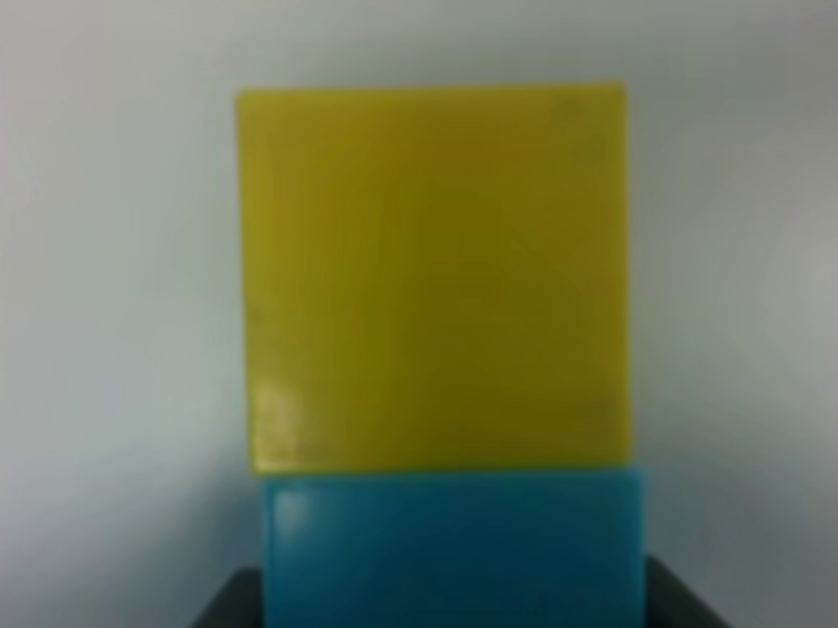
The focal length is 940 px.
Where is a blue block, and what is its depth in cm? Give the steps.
Location: (449, 576)
Edges: (264, 607), (644, 607)
Span in pixels = 644 - 264 = 380 px
Real span ≈ 4.4 cm
Depth = focal length · real span / span in pixels = 940 · 4.4 / 380 = 10.9 cm
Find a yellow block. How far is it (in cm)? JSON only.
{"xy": [436, 279], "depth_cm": 11.2}
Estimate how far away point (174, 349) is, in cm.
14.1
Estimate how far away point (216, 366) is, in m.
0.141
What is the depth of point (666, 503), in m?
0.142
